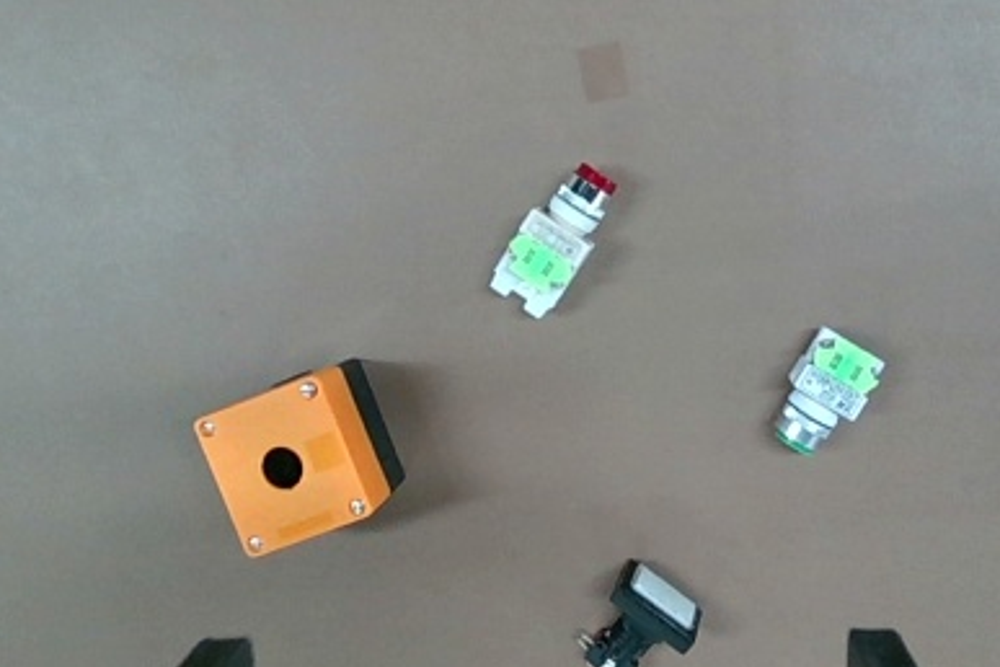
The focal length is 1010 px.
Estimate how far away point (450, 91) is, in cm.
54.4
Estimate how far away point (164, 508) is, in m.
0.575
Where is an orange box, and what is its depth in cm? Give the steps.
Position in the image: (306, 461)
Endpoints: (219, 492), (382, 426)
Size in pixels = √((382 - 219)² + (492 - 426)²) = 176 px
Real size ≈ 8.8 cm
Depth = focal length × real size / size in pixels = 1010 × 8.8 / 176 = 50.5 cm
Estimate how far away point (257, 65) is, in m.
0.549
